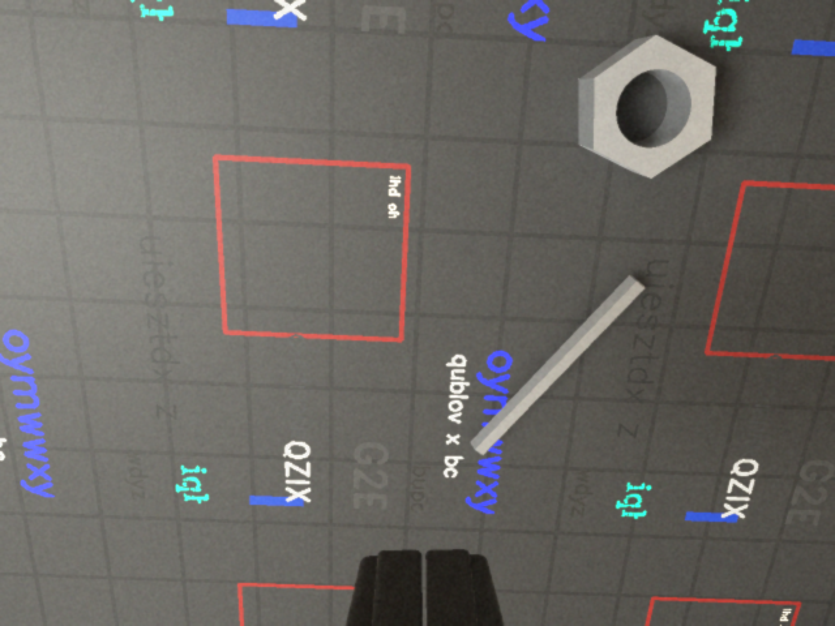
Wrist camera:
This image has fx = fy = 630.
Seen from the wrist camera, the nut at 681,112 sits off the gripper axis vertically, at 78 millimeters up.
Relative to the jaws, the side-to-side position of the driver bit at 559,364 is 45 millimeters right.
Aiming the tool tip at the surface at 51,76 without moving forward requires 107 millimeters left and 88 millimeters up.
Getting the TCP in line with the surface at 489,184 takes 21 millimeters right and 57 millimeters up.
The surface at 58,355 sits 161 millimeters from the gripper's fingertips.
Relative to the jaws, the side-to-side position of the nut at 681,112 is 73 millimeters right.
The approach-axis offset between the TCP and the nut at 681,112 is 94 millimeters.
